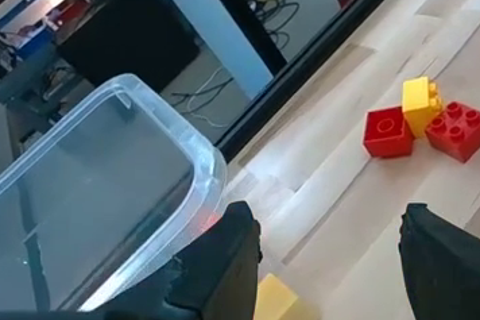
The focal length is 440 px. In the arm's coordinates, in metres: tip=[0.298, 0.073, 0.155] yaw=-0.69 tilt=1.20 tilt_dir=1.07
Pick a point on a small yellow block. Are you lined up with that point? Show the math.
Small yellow block: at (285, 315)
Where the gripper would land if lowered vertically: below the image
Error right in the image ≈ -0.088 m
Error up in the image ≈ 0.055 m
Image right, in the arm's axes = (cos(yaw), sin(yaw)) = (cos(-0.69), sin(-0.69)) = (0.771, -0.637)
Image up, in the arm's axes = (-sin(yaw), cos(yaw)) = (0.637, 0.771)
Move = error right × image right + error up × image up = -0.088 × (0.771, -0.637) + 0.055 × (0.637, 0.771) = (-0.033, 0.098) m
Goal = tip + move = (0.298, 0.073) + (-0.033, 0.098) = (0.265, 0.171) m
Length of the move = √((-0.033)² + 0.098²) = 0.103 m
Lined up (within 0.02 m)? 0.103 ≥ 0.02, so no
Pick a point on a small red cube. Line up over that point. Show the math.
Small red cube: at (387, 141)
Where the gripper would land if lowered vertically: below the image
Error right in the image ≈ -0.003 m
Error up in the image ≈ 0.167 m
Image right, in the arm's axes = (cos(yaw), sin(yaw)) = (cos(-0.69), sin(-0.69)) = (0.771, -0.637)
Image up, in the arm's axes = (-sin(yaw), cos(yaw)) = (0.637, 0.771)
Move = error right × image right + error up × image up = -0.003 × (0.771, -0.637) + 0.167 × (0.637, 0.771) = (0.104, 0.131) m
Goal = tip + move = (0.298, 0.073) + (0.104, 0.131) = (0.402, 0.204) m
Length of the move = √(0.104² + 0.131²) = 0.167 m
Lined up already (within 0.02 m)? 0.167 ≥ 0.02, so no
